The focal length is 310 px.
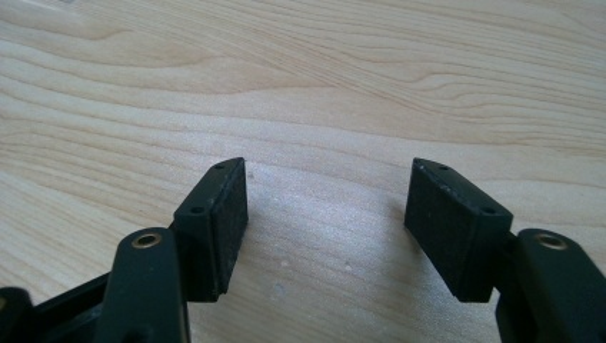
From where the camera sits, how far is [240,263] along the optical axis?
10.7 centimetres

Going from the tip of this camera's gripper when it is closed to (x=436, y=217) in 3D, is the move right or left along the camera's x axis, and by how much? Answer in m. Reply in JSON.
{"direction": "right", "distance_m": 0.027}

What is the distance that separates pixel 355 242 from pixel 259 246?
0.112 feet

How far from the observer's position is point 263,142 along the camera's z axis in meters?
0.129

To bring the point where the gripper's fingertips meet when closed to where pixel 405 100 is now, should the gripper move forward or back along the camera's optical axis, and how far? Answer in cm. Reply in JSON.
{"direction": "forward", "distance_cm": 2.6}

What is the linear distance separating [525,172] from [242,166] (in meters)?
0.111

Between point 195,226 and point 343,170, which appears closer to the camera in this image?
point 195,226

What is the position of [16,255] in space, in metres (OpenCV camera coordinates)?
(-0.100, 0.029, 0.108)

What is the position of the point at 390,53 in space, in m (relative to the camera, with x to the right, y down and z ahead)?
(0.043, -0.057, 0.151)

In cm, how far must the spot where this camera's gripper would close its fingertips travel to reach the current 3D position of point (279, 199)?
1.9

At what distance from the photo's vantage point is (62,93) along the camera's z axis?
14.0 cm

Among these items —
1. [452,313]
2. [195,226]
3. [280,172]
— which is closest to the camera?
[195,226]

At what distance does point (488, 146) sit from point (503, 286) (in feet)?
0.253

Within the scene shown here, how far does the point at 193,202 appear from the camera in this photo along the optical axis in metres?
0.071

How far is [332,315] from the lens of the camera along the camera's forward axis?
0.100 m

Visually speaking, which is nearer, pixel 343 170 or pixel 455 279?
pixel 455 279

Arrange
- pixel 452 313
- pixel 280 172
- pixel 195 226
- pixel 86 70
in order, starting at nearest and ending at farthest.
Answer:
pixel 195 226 < pixel 452 313 < pixel 280 172 < pixel 86 70

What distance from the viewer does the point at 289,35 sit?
15.7cm

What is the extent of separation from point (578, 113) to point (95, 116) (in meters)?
0.212

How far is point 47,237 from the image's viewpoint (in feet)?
0.363

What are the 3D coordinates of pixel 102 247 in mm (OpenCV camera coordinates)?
(-71, 27, 109)

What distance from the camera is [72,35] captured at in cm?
15.7

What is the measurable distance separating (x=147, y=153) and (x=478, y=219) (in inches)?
4.68

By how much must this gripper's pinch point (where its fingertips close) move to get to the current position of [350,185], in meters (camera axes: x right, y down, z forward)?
(0.010, -0.001, 0.008)

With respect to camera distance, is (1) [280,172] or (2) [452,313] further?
(1) [280,172]

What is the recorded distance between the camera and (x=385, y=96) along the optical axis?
139mm

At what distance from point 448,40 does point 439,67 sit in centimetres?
2.0
